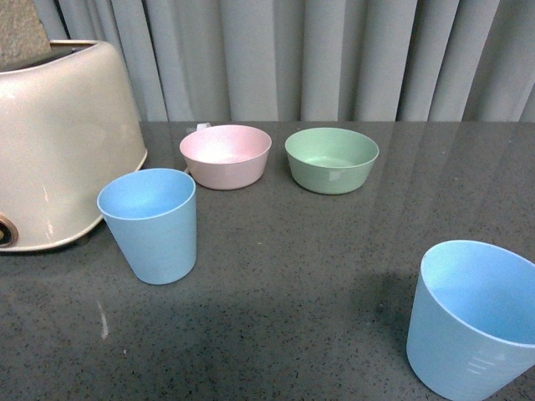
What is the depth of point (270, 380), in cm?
22.3
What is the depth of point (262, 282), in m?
0.29
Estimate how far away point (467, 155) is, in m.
0.51
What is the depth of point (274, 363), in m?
0.23
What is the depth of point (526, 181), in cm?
44.5
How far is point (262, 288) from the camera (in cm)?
28.8
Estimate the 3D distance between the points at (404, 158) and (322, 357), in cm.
35.9
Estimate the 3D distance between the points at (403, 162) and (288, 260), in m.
0.28
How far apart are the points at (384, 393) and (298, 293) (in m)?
0.10
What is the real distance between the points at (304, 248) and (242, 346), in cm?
12.0
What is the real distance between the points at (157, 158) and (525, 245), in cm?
47.7
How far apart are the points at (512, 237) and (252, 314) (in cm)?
29.0
